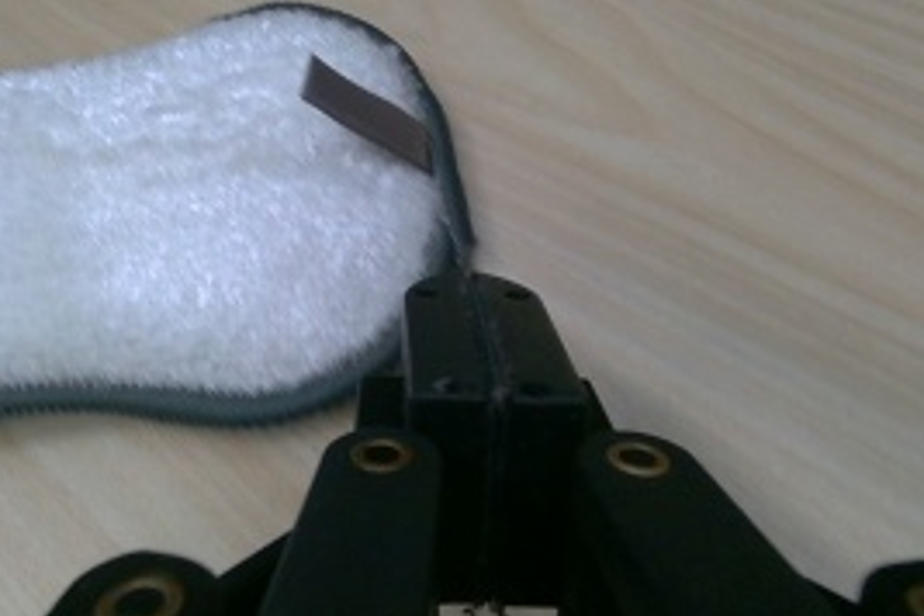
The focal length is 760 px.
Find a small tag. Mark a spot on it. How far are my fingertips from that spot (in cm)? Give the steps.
Where the fingertips would meet: pixel (449, 320), depth ≈ 11.2 cm
Small tag: pixel (333, 95), depth ≈ 16.1 cm
Forward = object depth − fingertip depth = 16.1 − 11.2 = 4.9 cm
Right of the fingertips ≈ -2.1 cm
Down from the fingertips ≈ -4.5 cm
Straight-line distance = √(forward² + right² + down²) = √(4.9² + (-2.1)² + (-4.5)²) = 7.0 cm
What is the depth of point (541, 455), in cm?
7.5
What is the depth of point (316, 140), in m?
0.159
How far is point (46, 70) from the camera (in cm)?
18.5
